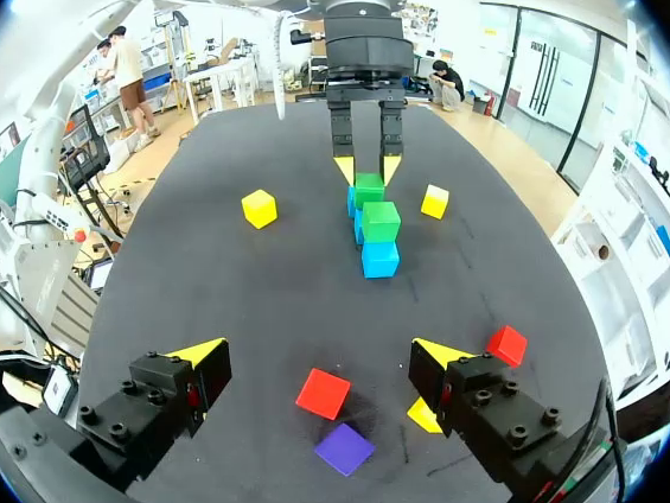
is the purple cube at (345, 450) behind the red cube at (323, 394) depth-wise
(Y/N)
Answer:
N
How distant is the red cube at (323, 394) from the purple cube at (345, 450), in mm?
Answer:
~45 mm
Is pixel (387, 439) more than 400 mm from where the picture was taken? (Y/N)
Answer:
N
